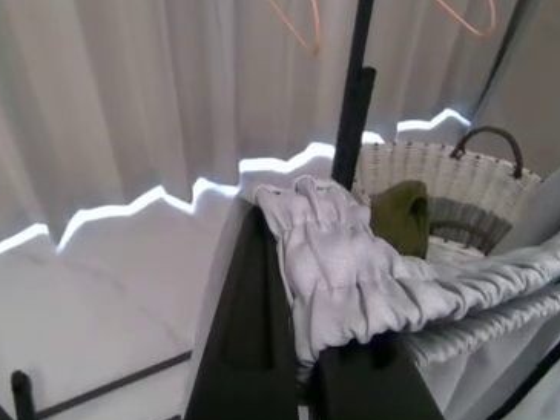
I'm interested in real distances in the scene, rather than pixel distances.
I'm wondering how far the point at (183, 189) is from the point at (36, 353). Reply in plain English.
Between the point at (36, 353) and the point at (183, 189), the distance is 0.64 m.
Give me the range from the camera to the point at (183, 189). Reply in plain English.
The point at (183, 189) has a depth from the camera of 1.56 m.
Who's closer to the camera, the point at (284, 94) or the point at (36, 353)? Reply in plain English.
Comparing the point at (284, 94) and the point at (36, 353), the smaller distance from the camera belongs to the point at (36, 353).
What's the camera's distance to the point at (154, 181)? Reply in plain English.
In this image, the depth of the point at (154, 181) is roughly 1.55 m.
is the point at (57, 393) closer than 2 m to the camera
Reply YES or NO.
YES.
